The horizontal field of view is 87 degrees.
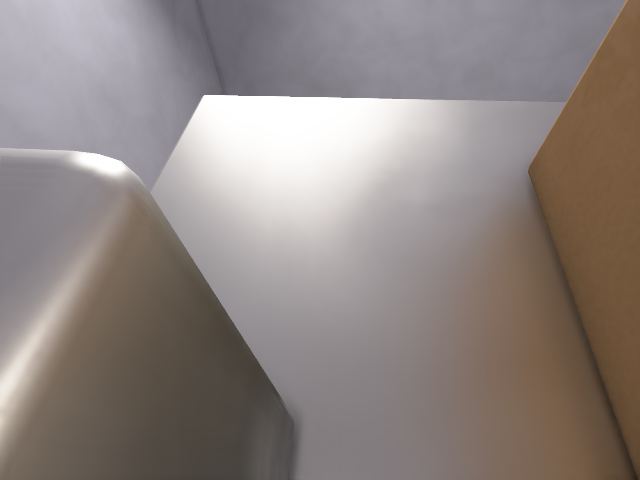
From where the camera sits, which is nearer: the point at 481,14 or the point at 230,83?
the point at 481,14

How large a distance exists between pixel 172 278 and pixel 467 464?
0.199 m

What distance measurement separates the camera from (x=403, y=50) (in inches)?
134.01

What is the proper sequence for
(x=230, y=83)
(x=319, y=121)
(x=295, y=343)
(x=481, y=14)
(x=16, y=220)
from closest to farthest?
(x=16, y=220)
(x=295, y=343)
(x=319, y=121)
(x=481, y=14)
(x=230, y=83)

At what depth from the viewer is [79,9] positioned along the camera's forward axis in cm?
195.1

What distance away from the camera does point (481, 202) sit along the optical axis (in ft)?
0.947

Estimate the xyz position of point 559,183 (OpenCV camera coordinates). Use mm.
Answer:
(173, -41, 246)

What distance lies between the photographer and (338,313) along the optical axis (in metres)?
0.235

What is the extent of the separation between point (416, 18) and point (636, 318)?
146.96 inches

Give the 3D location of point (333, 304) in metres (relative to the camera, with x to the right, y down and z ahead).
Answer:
(0.010, 0.046, 0.239)

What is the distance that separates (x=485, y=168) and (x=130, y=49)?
9.383 ft

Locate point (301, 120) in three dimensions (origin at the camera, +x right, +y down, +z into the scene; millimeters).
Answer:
(-20, -130, 370)

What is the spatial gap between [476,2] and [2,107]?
3534 millimetres

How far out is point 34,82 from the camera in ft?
5.619

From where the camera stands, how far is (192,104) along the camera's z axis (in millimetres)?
3310

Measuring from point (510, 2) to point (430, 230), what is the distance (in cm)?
376.9

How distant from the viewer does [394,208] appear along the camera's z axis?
289mm

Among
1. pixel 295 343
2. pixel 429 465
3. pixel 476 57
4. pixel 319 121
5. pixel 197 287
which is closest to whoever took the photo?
pixel 197 287

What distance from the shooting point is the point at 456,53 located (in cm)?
337.2

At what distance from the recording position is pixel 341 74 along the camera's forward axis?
3671 millimetres

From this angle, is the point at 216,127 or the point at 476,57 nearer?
the point at 216,127

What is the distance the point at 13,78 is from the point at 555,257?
2258 mm

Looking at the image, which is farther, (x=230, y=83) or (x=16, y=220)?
(x=230, y=83)
